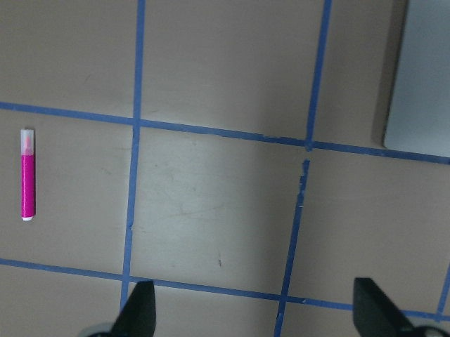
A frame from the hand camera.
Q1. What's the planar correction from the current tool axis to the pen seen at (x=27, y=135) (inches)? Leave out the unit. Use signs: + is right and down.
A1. -11.4, -2.8

